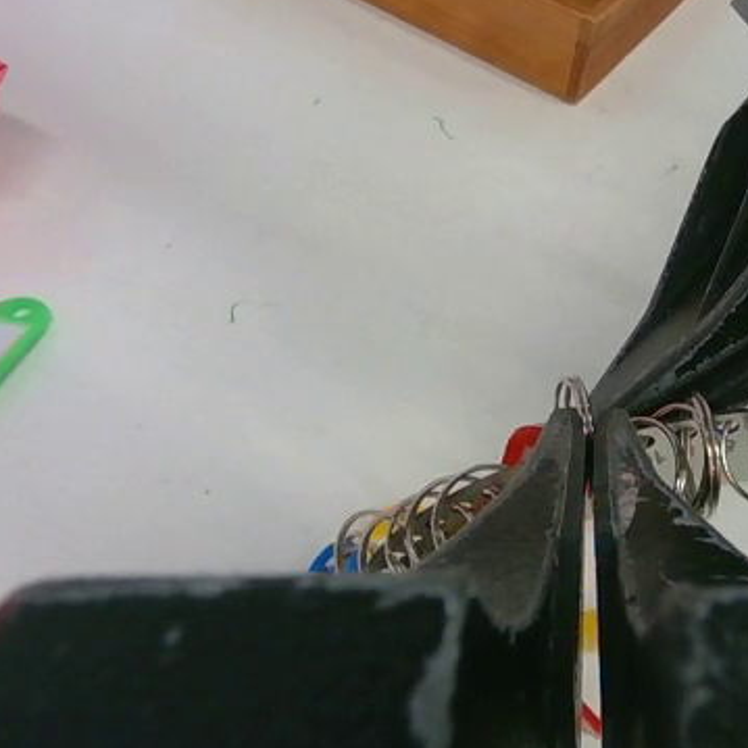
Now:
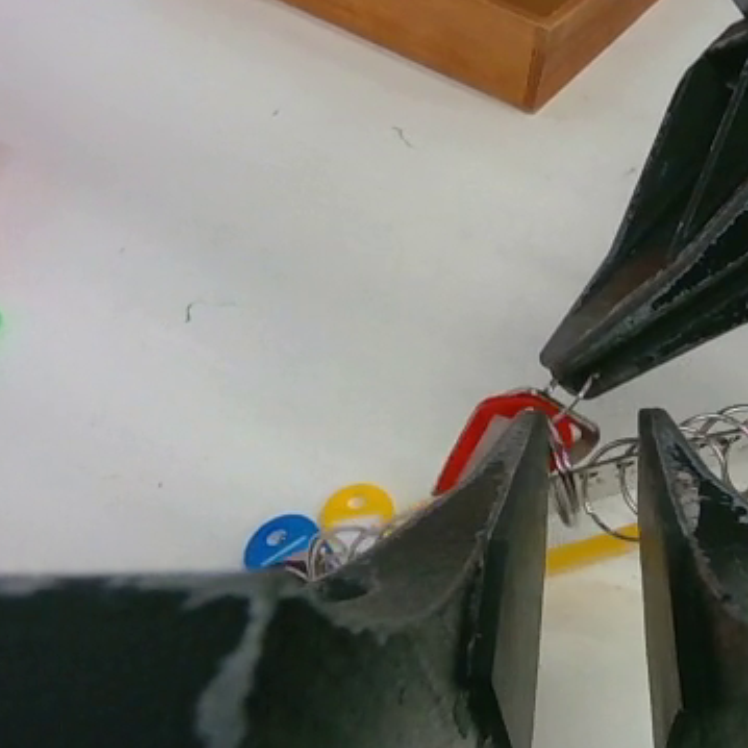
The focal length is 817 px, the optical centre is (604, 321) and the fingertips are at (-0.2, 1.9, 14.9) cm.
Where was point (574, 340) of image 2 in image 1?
[606, 402]
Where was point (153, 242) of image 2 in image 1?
[196, 239]
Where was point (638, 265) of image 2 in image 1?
[672, 324]
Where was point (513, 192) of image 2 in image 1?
[554, 190]
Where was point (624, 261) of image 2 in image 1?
[659, 320]
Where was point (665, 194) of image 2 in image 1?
[700, 252]
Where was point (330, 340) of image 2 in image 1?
[371, 345]
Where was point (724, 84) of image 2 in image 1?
out of view
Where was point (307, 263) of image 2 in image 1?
[348, 263]
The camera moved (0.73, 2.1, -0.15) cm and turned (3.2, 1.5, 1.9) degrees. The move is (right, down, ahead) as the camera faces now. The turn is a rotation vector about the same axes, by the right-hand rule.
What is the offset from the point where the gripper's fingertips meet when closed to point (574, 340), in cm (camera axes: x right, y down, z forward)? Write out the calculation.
Same point in image 1: (606, 402)
Lens distortion: small
Corrected for the turn = (606, 402) rotated by (-3.2, -1.5, -1.9) degrees = (588, 449)
Shift in y = 449 - 340 = 109 px
Pixels from centre = 449 - 321 = 128 px
Depth = (focal length * move down - pixels from centre * move ahead) / shift = (817 * 2.1 - 128 * (-0.15)) / 109 = (1715.7 - (-19.2)) / 109 = 1734.9 / 109 = 15.9 cm
Right of the camera = (x - centre x) * depth / focal length = (574 - 604) * 15.9 / 817 = -0.6 cm
Down from the camera = (y - centre y) * depth / focal length = (340 - 321) * 15.9 / 817 = 0.4 cm
From the fingertips = (right, down, depth) - fingertips = (-0.6, 0.4, 15.9) - (-0.2, 1.9, 14.9) = (-0.4, -1.5, 1.0) cm
If I closed now, would that point be between the fingertips? no
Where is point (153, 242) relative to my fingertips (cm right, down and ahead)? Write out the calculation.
Same point in image 1: (196, 239)
Lens distortion: small
Corrected for the turn = (196, 239) rotated by (-3.2, -1.5, -1.9) degrees = (169, 298)
Shift in y = 298 - 242 = 56 px
Pixels from centre = 298 - 321 = -23 px
Depth = (focal length * move down - pixels from centre * move ahead) / shift = (817 * 2.1 - (-23) * (-0.15)) / 56 = (1715.7 - 3.45) / 56 = 1712.25 / 56 = 30.6 cm
Right of the camera ≈ -17.1 cm
Down from the camera ≈ -3.0 cm
From the fingertips = (right, down, depth) - fingertips = (-17.1, -3.0, 30.6) - (-0.2, 1.9, 14.9) = (-16.9, -4.9, 15.7) cm
If I closed now, would that point be between the fingertips? no
